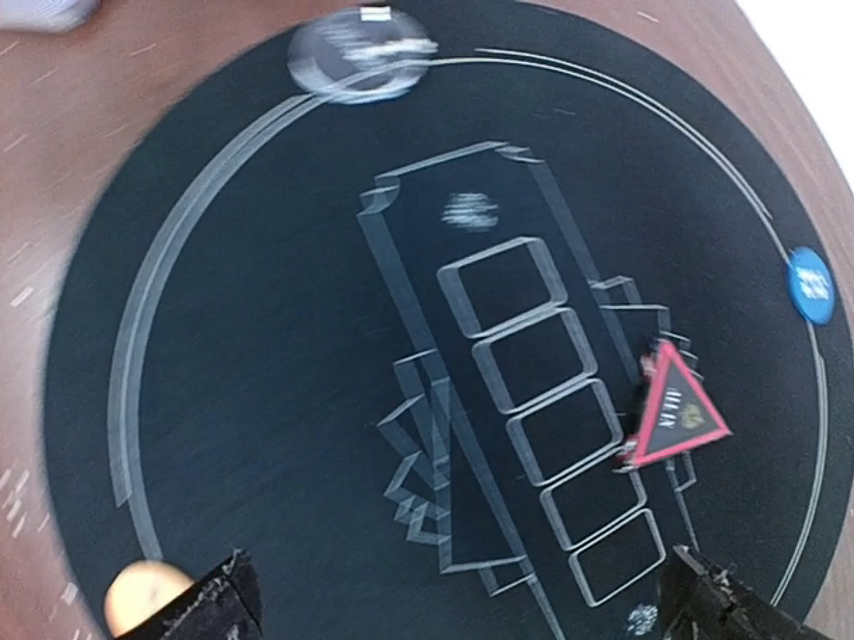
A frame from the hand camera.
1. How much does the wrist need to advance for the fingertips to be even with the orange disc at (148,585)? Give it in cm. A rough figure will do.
4 cm.
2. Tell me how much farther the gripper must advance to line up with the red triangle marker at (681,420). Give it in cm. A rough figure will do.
11 cm.
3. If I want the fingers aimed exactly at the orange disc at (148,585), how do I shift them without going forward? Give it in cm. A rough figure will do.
13 cm left and 7 cm down.
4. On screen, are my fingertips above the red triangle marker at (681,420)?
No.
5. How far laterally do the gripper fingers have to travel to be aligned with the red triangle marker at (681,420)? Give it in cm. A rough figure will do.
11 cm right.
